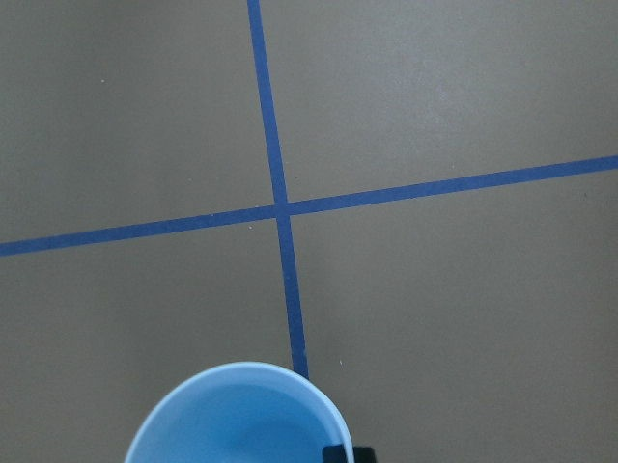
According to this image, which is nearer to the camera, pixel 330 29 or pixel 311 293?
pixel 311 293

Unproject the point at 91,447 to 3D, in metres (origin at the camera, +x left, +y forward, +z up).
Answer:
(0.146, 0.297, -0.146)

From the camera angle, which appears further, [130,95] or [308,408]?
[130,95]

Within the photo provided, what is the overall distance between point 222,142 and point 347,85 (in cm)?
10.7

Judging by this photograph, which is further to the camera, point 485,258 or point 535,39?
point 535,39

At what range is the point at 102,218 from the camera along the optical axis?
33.6 centimetres

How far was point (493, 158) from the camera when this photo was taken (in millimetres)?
328

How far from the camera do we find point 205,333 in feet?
1.019

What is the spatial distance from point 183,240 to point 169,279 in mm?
30

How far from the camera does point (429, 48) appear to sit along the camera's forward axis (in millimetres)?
353

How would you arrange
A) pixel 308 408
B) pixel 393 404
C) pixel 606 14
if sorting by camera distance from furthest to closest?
pixel 606 14
pixel 393 404
pixel 308 408

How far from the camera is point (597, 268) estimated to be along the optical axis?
0.998 ft

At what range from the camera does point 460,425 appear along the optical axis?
11.28 inches

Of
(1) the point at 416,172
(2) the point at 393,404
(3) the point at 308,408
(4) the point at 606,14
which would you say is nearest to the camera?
(3) the point at 308,408

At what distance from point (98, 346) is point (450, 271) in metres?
0.253

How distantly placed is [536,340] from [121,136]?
0.339 meters

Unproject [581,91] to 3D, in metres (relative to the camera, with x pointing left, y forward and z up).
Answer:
(-0.206, 0.336, 0.105)

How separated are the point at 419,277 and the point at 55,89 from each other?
327 millimetres

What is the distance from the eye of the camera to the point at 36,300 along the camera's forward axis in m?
0.324

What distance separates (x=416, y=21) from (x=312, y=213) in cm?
18.1

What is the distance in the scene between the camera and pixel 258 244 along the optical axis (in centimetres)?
32.4

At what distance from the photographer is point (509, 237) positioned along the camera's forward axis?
31.3 cm

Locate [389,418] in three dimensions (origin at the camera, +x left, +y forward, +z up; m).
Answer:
(-0.052, 0.290, -0.123)
